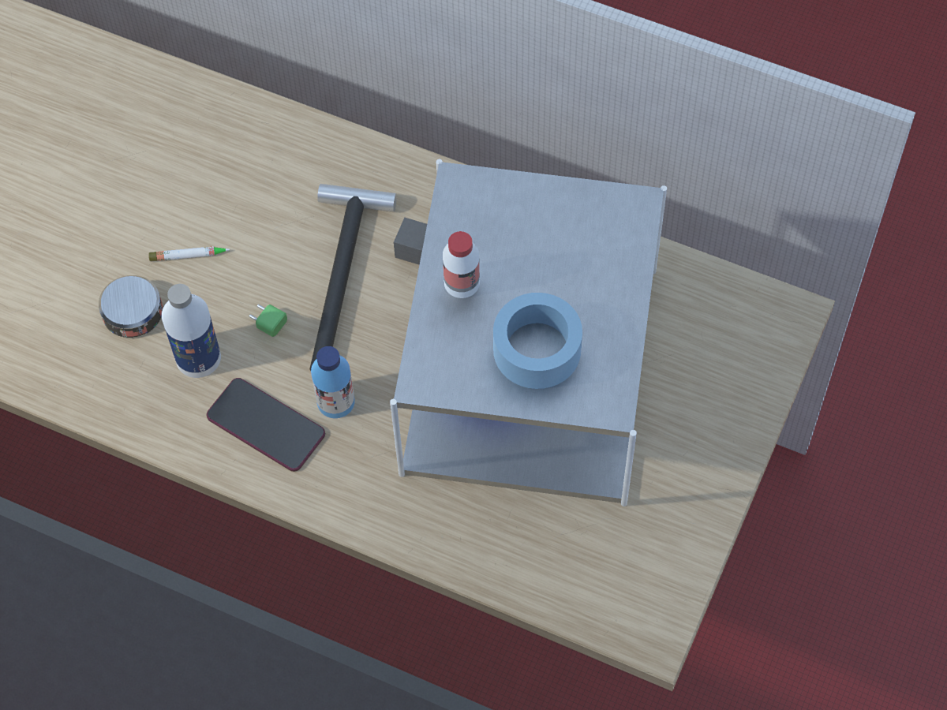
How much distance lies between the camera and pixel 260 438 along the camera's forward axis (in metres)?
2.60

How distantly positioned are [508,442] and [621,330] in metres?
0.25

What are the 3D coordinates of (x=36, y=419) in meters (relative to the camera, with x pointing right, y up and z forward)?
(-0.596, -0.088, 2.644)

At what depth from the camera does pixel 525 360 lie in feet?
7.75

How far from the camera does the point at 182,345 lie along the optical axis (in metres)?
2.57

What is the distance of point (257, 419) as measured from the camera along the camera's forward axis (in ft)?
8.58

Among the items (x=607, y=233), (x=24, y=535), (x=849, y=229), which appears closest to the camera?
(x=24, y=535)

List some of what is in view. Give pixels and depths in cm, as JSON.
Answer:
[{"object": "can", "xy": [130, 306], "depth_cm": 267.0}]

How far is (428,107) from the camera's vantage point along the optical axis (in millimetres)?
3140

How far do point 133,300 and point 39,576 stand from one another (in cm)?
43.2

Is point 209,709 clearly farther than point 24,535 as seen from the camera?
Yes

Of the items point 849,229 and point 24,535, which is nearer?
point 24,535

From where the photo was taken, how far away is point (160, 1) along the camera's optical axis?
322.1cm

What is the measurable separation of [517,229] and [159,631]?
2.237 feet

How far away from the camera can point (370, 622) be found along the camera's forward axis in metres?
3.45

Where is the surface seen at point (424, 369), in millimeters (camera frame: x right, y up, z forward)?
(-61, -18, 2413)

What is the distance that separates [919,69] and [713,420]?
1.65 meters

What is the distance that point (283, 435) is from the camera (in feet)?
8.54
